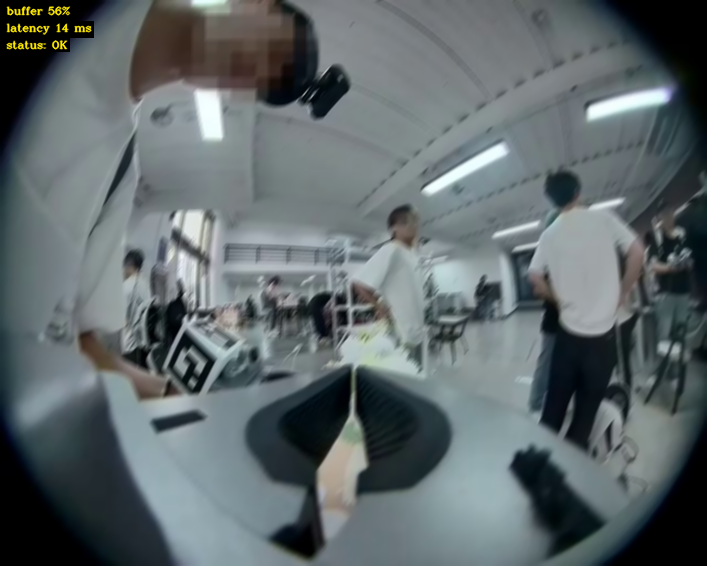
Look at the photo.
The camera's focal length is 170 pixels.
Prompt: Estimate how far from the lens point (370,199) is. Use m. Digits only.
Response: 2.85

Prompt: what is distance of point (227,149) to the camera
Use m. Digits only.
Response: 1.37

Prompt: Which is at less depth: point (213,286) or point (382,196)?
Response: point (382,196)

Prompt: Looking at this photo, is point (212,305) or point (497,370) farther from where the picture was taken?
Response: point (212,305)

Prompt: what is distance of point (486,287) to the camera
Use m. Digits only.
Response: 4.67

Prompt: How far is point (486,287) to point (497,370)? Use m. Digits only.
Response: 3.88

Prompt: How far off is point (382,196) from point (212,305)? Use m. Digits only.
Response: 6.60

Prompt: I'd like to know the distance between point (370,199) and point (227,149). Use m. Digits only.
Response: 2.34

